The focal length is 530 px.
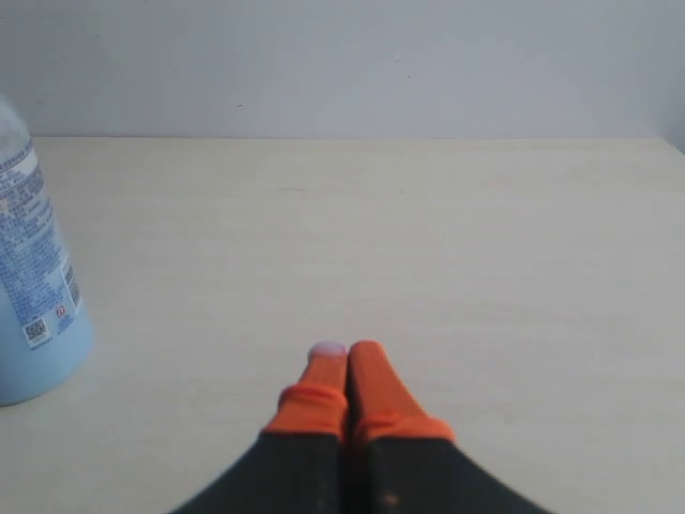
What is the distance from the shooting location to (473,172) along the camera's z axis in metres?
0.602

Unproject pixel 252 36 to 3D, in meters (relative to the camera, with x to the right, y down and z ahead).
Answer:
(-0.101, -0.227, 0.602)

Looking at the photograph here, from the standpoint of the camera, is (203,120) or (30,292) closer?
(30,292)

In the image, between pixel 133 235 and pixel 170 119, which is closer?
pixel 133 235

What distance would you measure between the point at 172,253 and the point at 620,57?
542 millimetres

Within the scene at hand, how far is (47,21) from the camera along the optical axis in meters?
0.593

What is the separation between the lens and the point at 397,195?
0.555m

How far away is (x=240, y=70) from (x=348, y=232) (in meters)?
0.264

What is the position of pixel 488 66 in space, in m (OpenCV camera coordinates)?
(0.173, -0.199, 0.623)

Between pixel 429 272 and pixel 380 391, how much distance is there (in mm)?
359

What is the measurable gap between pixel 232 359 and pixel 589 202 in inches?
15.57

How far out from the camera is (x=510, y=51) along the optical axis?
2.012ft

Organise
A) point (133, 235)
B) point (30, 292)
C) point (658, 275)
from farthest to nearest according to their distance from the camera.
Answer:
point (133, 235) → point (658, 275) → point (30, 292)

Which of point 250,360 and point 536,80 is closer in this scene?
point 250,360

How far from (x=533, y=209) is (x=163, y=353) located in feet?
1.231

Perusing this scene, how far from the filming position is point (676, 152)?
2.141 feet

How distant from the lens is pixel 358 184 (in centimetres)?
57.4

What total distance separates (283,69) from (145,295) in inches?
12.99

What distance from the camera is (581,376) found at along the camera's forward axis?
0.353 meters

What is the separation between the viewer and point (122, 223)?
1.652ft

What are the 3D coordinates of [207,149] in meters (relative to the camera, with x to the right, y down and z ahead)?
(-0.164, -0.106, 0.645)

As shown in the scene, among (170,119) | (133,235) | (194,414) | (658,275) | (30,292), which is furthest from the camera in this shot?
(170,119)

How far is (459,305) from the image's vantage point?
16.18 inches
